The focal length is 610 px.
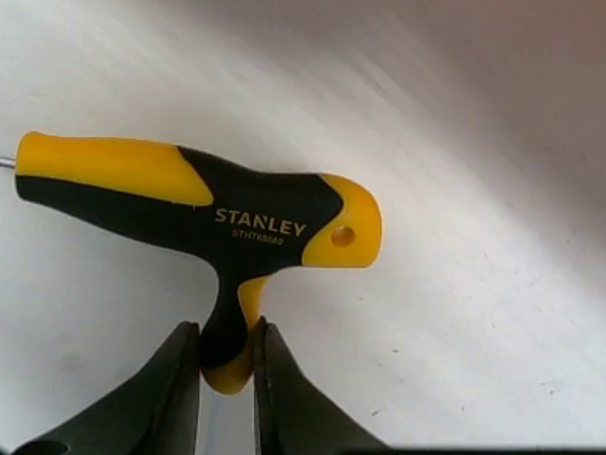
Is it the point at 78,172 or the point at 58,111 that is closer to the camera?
the point at 78,172

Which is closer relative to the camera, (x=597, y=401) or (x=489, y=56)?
(x=489, y=56)

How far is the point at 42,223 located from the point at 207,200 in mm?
58

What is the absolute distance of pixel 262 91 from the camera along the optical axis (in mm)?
148

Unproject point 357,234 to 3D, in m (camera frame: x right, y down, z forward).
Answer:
(0.011, 0.002, 0.127)

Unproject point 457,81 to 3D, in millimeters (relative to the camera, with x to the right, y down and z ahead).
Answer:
(37, -35, 152)

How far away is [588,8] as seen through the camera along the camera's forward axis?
0.494 ft

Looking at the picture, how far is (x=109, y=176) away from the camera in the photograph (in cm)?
11.6

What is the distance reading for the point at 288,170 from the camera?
15.4cm

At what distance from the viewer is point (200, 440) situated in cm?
17.3

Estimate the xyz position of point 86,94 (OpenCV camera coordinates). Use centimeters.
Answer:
(-5.2, -3.2, 14.5)

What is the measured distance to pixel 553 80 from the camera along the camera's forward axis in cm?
15.5

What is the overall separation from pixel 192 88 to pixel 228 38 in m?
0.01

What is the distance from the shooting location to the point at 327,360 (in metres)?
0.17

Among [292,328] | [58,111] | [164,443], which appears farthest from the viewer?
[292,328]

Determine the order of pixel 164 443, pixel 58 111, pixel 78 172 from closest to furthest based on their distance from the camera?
pixel 164 443
pixel 78 172
pixel 58 111

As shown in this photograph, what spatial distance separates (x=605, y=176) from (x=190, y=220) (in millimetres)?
108

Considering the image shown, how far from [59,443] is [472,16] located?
0.420 feet

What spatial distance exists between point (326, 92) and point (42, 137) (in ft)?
0.22

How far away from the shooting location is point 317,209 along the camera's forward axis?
0.12 metres

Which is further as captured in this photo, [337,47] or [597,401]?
[597,401]

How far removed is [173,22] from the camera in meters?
0.14

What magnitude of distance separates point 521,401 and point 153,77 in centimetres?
13.5
